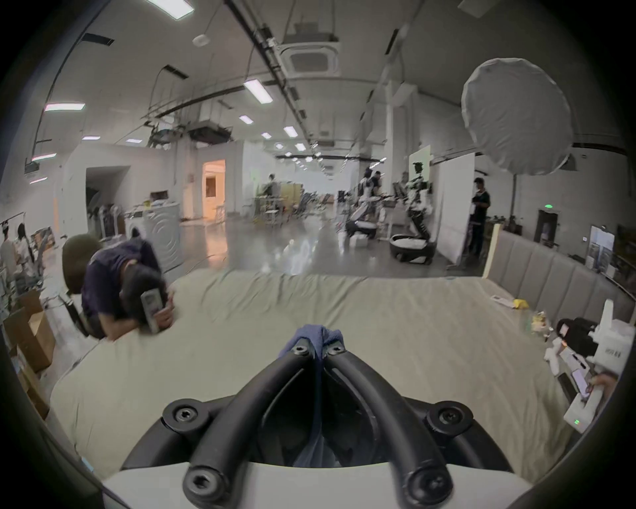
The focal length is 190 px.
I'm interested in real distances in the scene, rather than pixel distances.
How far off is point (x=439, y=241) from point (x=270, y=257)? Answer: approx. 3.09 metres
Is point (x=273, y=263) in excess of 6 metres from the lens? Answer: no
Kindly provide the distance between point (x=297, y=233) and point (x=356, y=293). Answer: approx. 3.71 metres
